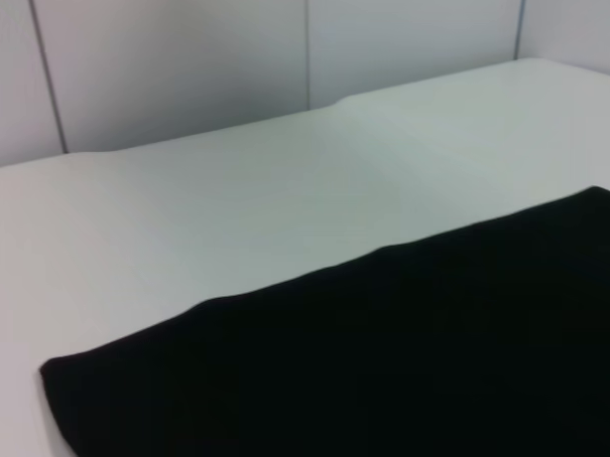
> Determine whether pixel (230, 140) is positioned farther from the camera than pixel (402, 425). (Y/N)
Y
> Of the pale panelled wall at (184, 58) and pixel (89, 379), which has the smaller depth? Answer in a sentence.
The nearer to the camera, of the pale panelled wall at (184, 58) and pixel (89, 379), is pixel (89, 379).
> Estimate how far from the lens pixel (268, 16) is. A rough figure will do. Answer in a sentence.
Pixel (268, 16) lies at roughly 79 cm from the camera.
> Is pixel (187, 330) out past 18 cm from the camera? (Y/N)
Y
> Depth-wise, pixel (416, 265) or pixel (61, 227): which comes first? Answer in a sentence.
Looking at pixel (416, 265) and pixel (61, 227), the camera sits closer to pixel (416, 265).
> Measure how far pixel (61, 227) and the pale panelled wall at (184, 58) are from each other. A rough figure will do. Answer in a sentence.
The pale panelled wall at (184, 58) lies at a distance from pixel (61, 227) of about 29 cm.
